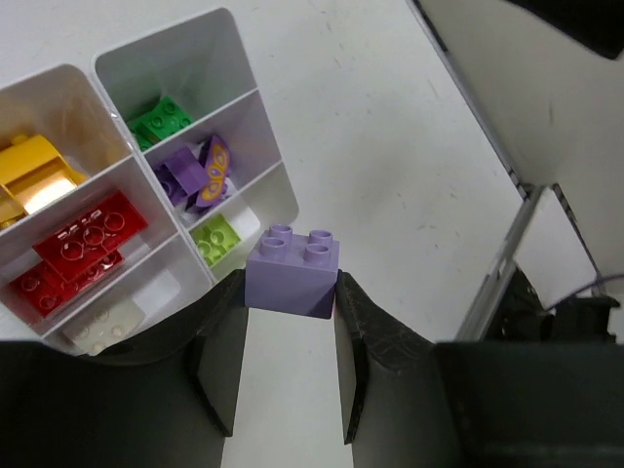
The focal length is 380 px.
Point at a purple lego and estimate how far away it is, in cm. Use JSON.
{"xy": [291, 275], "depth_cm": 13.2}
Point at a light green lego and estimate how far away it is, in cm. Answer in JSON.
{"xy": [215, 238], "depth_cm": 32.4}
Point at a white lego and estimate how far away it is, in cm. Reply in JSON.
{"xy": [94, 331], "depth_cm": 26.7}
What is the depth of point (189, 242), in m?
0.246
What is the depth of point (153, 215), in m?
0.254
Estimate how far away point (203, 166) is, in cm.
31.9
